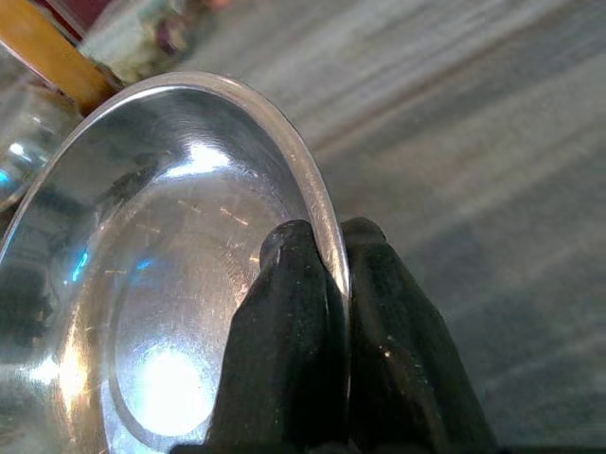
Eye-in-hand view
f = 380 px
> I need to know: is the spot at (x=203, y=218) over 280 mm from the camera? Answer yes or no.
No.
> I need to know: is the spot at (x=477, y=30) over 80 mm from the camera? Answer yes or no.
Yes.
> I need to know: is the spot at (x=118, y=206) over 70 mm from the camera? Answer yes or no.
Yes.
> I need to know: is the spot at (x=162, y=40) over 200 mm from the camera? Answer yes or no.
Yes.
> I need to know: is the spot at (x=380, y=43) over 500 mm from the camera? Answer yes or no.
No.
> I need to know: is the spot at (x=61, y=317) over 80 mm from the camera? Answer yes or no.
Yes.
